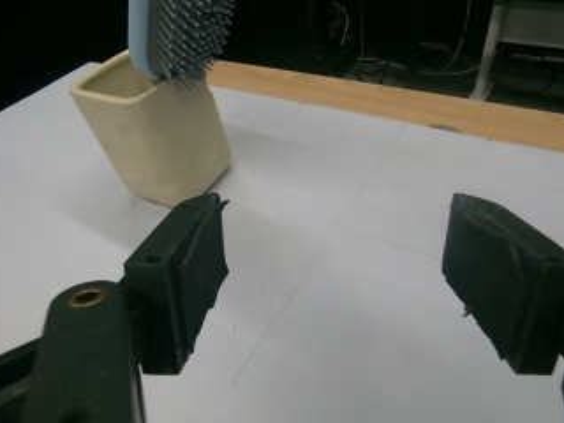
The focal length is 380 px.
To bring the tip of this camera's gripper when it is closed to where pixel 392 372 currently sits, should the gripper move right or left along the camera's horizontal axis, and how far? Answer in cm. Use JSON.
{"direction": "right", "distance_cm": 4.7}

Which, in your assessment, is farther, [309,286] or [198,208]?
[309,286]

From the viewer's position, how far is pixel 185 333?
77 millimetres

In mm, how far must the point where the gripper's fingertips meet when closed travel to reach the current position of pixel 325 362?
138

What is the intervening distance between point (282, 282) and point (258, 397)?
0.251 ft

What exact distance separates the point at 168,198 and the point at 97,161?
142 millimetres

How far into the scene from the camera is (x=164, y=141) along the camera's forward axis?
0.938 ft

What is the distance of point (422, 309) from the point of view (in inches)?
9.23

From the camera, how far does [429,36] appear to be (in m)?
1.56

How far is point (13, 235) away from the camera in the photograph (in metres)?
0.35

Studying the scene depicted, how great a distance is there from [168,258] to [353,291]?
0.650 feet

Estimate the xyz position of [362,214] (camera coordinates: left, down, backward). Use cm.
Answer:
(-6.3, 0.2, -29.9)

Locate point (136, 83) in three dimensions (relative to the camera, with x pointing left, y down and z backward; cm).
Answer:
(12.5, -11.1, -33.8)

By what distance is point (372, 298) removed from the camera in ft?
0.81

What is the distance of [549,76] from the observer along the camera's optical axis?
5.326 ft

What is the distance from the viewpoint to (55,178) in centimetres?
40.4

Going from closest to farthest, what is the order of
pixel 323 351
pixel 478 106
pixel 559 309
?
pixel 559 309 < pixel 323 351 < pixel 478 106

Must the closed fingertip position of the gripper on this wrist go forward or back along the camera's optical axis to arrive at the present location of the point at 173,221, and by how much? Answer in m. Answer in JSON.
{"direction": "back", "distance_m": 0.023}

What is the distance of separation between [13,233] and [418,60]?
170.9 centimetres

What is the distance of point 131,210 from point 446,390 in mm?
284

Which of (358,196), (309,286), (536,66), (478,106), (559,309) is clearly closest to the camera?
(559,309)

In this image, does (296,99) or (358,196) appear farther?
(296,99)

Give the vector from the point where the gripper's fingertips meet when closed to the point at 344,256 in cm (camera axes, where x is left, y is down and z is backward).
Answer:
(-3.0, 2.6, -16.2)

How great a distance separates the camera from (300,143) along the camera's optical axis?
380 millimetres

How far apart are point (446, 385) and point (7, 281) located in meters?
0.33

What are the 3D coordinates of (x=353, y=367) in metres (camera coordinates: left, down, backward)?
(-0.041, 0.090, -0.217)

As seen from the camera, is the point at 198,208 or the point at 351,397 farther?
the point at 351,397
